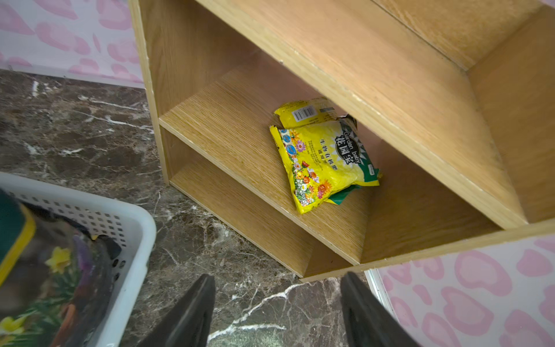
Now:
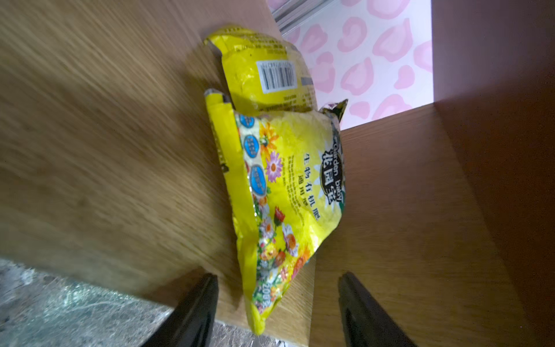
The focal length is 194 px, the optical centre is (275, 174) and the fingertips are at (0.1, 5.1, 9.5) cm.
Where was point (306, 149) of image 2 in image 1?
[320, 137]
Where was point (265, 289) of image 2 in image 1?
[301, 193]
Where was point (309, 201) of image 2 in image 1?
[328, 161]
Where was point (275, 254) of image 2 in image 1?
[302, 177]
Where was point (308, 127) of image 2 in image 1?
[319, 127]
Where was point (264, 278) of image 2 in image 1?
[300, 187]
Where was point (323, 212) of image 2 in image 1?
[341, 167]
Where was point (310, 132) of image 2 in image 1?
[321, 129]
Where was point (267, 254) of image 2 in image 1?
[298, 176]
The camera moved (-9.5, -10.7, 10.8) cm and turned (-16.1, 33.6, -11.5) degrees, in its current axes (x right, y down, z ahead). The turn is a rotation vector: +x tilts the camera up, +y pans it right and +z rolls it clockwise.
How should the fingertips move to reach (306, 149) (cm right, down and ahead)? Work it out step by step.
In image 1: (320, 137)
Lens distortion: small
Corrected for the turn = (320, 137) rotated by (16.1, -33.6, 11.5) degrees = (215, 71)
Disparity in x = 215 − 306 = -91 px
Pixels from centre = 215 − 275 = -60 px
Depth = (focal length × move right − pixels from centre × move ahead) ÷ disparity = (194 × (-9.5) − (-60) × 10.8) ÷ (-91) = (-1843 − (-648)) ÷ (-91) = -1195 ÷ (-91) = 13.1 cm
Right of the camera = (x − centre x) × depth ÷ focal length = (306 − 275) × 13.1 ÷ 194 = 2.1 cm
Down from the camera = (y − centre y) × depth ÷ focal length = (149 − 174) × 13.1 ÷ 194 = -1.7 cm
From the fingertips = (right, down, depth) − fingertips = (2.1, -1.7, 13.1) − (0.1, 5.1, 9.5) = (2.0, -6.8, 3.6) cm
Would closing now pinch that exact spot? no
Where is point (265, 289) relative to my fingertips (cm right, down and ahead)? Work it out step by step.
In image 1: (301, 193)
Lens distortion: small
Corrected for the turn = (301, 193) rotated by (16.1, -33.6, 11.5) degrees = (181, 128)
Disparity in y = 128 − 289 = -161 px
Pixels from centre = 128 − 174 = -46 px
Depth = (focal length × move down − pixels from centre × move ahead) ÷ disparity = (194 × (-10.7) − (-46) × 10.8) ÷ (-161) = (-2075.8 − (-496.8)) ÷ (-161) = -1579 ÷ (-161) = 9.8 cm
Right of the camera ≈ -0.5 cm
Down from the camera ≈ 5.4 cm
From the fingertips = (right, down, depth) − fingertips = (-0.5, 5.4, 9.8) − (0.1, 5.1, 9.5) = (-0.6, 0.3, 0.3) cm
Would closing now pinch that exact spot? yes
